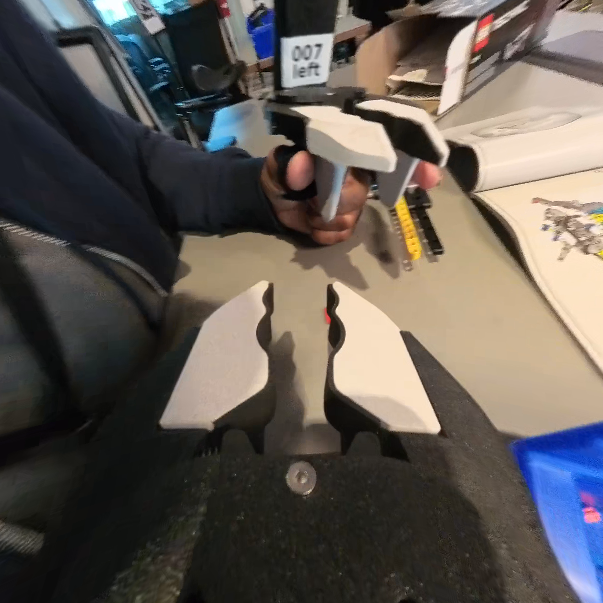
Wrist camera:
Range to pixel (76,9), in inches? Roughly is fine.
About 98 inches.
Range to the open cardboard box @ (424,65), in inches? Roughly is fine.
About 16 inches.
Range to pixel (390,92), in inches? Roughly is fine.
About 18 inches.
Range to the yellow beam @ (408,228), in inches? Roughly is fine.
About 9 inches.
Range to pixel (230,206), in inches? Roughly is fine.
About 11 inches.
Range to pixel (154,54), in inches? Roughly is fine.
About 136 inches.
